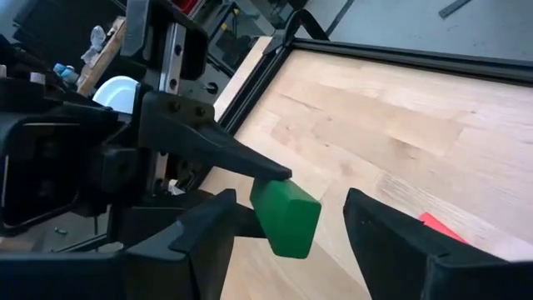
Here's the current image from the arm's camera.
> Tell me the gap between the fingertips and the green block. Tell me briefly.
That's about 0.7 centimeters.
